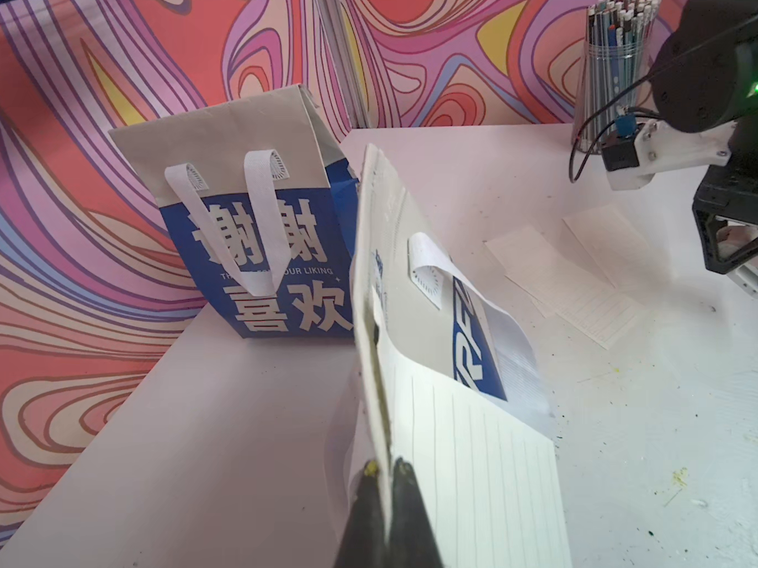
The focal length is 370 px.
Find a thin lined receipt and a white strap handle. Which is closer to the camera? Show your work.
Thin lined receipt: at (562, 287), depth: about 43.8 cm
White strap handle: at (264, 165), depth: about 30.7 cm
Depths: 30.7 < 43.8
Answer: white strap handle
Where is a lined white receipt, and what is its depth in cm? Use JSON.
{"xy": [629, 259], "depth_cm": 44.4}
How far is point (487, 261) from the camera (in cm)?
49.3
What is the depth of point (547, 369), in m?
0.378
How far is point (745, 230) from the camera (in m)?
0.320
